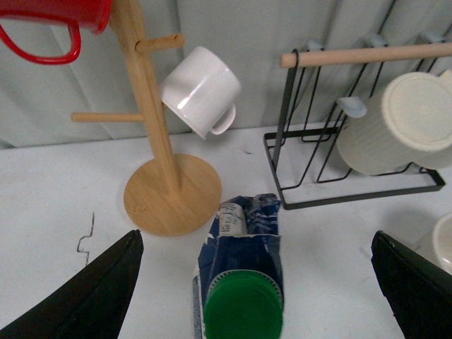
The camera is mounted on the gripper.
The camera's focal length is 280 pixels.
With respect to the fingers, the wooden mug tree near (157,135) is located on the left.
The side-to-side move that centers the gripper on the milk near (240,241) is 0.1 inches left.
In the gripper's forward direction, the gap from the tips to the milk near (240,241) measures 0.4 inches.
